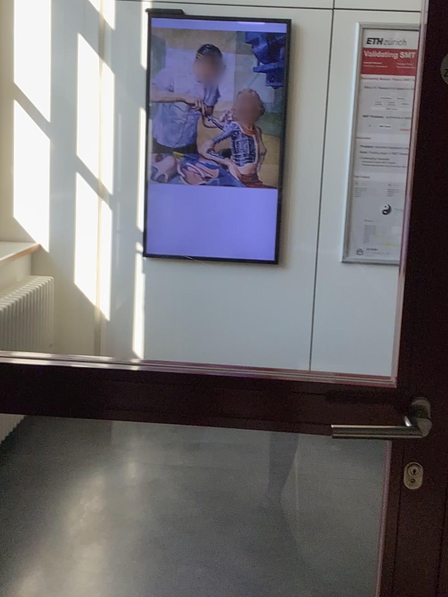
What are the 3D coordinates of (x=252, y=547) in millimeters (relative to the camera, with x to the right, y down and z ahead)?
(107, 909, 2749)

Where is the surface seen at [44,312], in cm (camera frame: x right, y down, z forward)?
(-97, 7, 398)

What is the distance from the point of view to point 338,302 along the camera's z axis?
391 centimetres

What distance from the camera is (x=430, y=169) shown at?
1124 mm

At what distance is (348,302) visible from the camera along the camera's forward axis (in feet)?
12.8

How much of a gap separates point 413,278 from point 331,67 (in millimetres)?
2750

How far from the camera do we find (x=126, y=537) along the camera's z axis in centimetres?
278

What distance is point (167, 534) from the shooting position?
282cm

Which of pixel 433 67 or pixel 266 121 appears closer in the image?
pixel 433 67

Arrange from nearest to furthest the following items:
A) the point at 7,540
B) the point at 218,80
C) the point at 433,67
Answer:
the point at 433,67
the point at 7,540
the point at 218,80

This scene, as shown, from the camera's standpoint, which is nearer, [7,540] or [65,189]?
[7,540]

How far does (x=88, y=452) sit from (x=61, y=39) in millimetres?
2074

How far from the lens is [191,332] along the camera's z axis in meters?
4.00

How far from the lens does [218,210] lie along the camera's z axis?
12.5 ft

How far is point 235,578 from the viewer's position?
257 cm

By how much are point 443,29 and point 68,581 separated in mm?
2145

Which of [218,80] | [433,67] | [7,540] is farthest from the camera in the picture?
[218,80]

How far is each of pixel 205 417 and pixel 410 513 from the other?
38 centimetres

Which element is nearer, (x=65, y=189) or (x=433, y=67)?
(x=433, y=67)

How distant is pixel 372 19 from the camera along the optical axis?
141 inches

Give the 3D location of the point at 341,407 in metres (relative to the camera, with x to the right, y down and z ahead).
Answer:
(0.19, 0.18, 1.20)

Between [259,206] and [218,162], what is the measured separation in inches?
12.6

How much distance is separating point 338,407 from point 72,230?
2954mm
